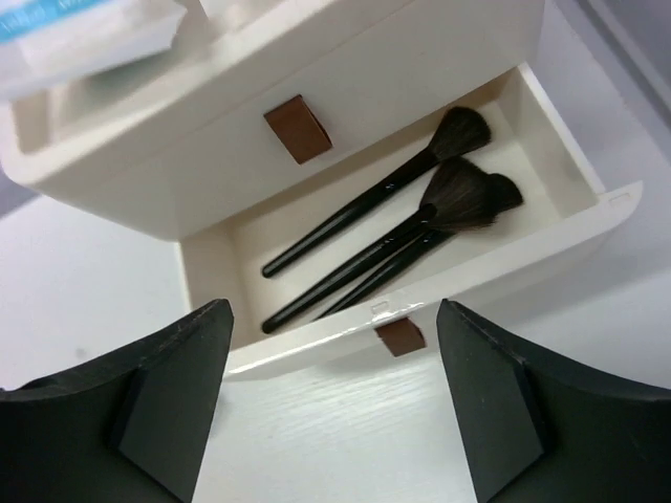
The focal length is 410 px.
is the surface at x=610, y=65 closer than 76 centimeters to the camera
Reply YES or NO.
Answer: YES
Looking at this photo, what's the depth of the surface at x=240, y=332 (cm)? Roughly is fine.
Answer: Its depth is about 30 centimeters.
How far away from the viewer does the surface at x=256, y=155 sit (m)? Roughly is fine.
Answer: Somewhere near 0.21 meters.
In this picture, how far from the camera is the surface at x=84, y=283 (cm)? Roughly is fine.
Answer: Approximately 51 centimeters.
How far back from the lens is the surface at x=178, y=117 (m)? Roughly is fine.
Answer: About 0.18 meters.
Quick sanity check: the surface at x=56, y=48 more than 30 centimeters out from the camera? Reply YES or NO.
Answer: NO
